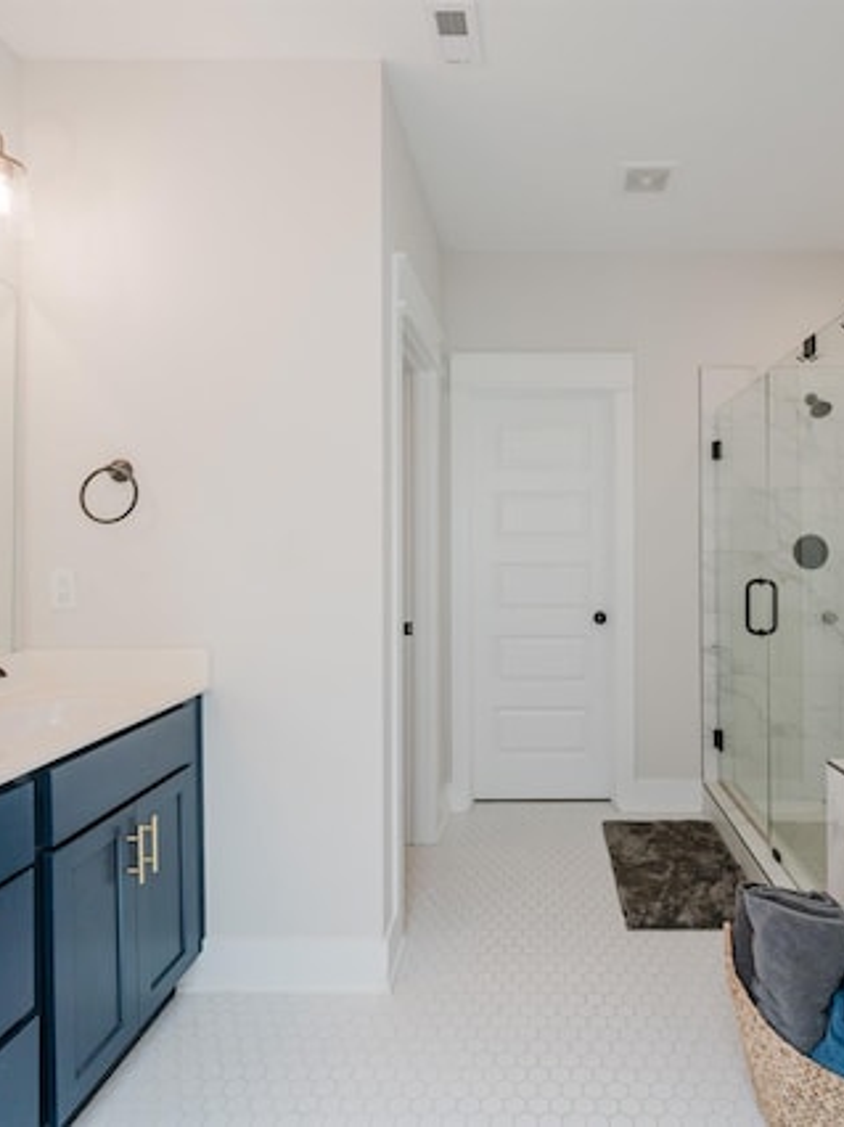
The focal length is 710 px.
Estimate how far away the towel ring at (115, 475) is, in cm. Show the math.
Edge pixels: (112, 459), (112, 525)
Physical size: about 18.8 cm
Size in the image = 525 - 459 = 66 px
Depth = focal length * physical size / size in the image = 710 * 18.8 / 66 = 202.2 cm
